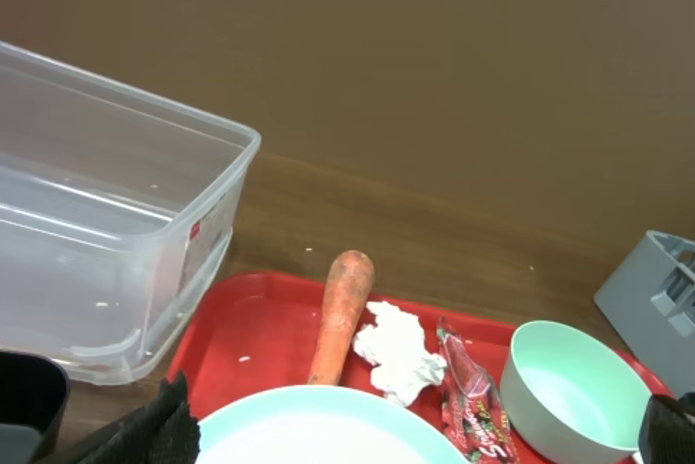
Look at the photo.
Operator: how much further does the gripper need to advance to be level with the carrot at (341, 313)
Robot: In the gripper's forward direction, the gap from the tips to the carrot at (341, 313) measures 20.4 cm.
Operator: what's the side-to-side gap from the fingers to the carrot at (341, 313)
Robot: The lateral shift required before the jaws line up with the carrot at (341, 313) is 5.4 cm to the left.
